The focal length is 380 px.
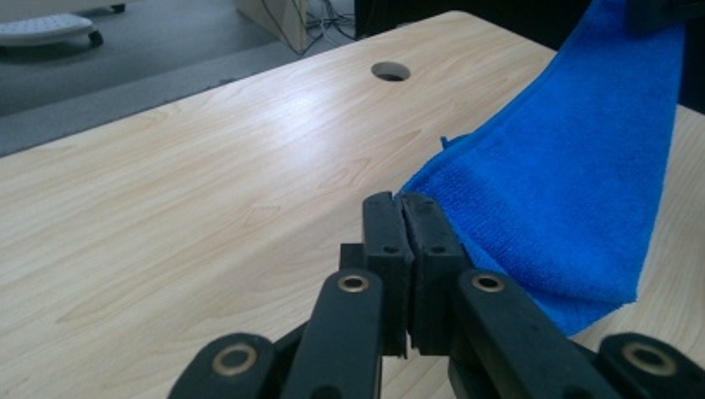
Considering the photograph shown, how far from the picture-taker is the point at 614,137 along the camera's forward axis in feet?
0.699

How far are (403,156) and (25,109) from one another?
149.7 centimetres

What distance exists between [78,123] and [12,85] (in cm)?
36.6

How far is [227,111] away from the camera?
0.385 meters

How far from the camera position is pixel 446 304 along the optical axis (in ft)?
0.252

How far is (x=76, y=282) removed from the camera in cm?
24.6

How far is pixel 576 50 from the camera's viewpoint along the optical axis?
0.216 metres

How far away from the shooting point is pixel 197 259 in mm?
264

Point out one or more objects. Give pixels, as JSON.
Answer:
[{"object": "blue fabric", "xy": [562, 194]}]

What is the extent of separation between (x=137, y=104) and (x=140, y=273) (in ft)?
4.270

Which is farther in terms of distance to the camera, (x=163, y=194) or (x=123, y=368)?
(x=163, y=194)

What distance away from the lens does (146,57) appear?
5.077 feet

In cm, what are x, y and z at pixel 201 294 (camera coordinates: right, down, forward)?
(-9.9, 6.3, 24.7)

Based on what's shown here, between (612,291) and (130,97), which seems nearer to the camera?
(612,291)

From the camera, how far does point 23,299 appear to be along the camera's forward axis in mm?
236

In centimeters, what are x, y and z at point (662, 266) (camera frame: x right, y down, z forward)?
(24.4, 5.3, 28.8)

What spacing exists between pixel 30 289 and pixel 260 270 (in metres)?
0.144

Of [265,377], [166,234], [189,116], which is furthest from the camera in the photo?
[189,116]
